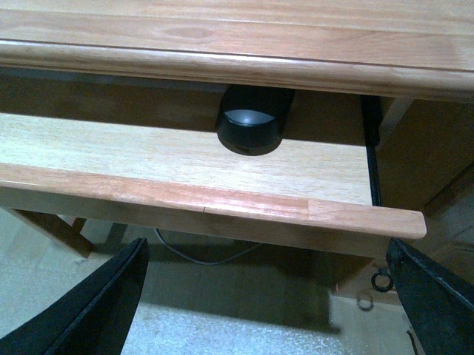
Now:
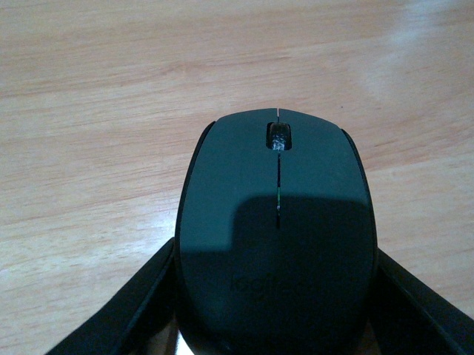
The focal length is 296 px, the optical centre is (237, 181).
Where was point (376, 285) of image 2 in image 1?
on the gripper
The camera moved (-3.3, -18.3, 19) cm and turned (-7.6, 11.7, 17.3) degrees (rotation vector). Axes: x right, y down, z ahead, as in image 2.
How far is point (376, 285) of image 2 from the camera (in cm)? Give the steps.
Match in image 1: it moves with the camera, so can't triangulate
Depth by eye ≈ 8.5 cm
